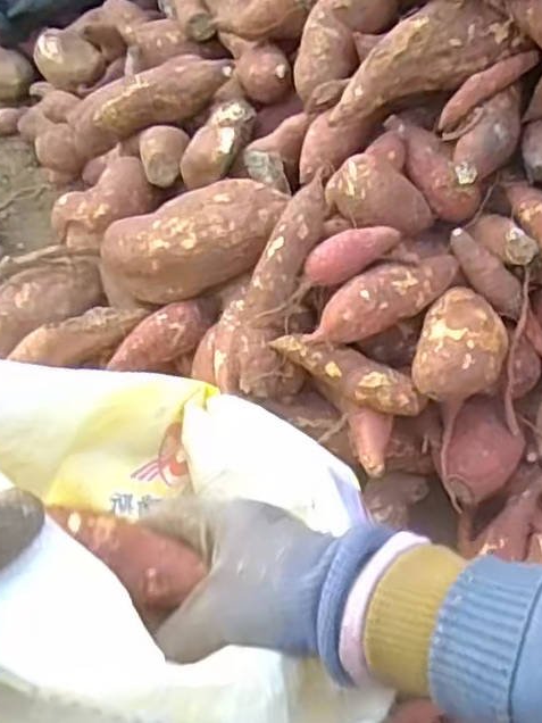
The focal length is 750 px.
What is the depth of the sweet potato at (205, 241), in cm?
67.4
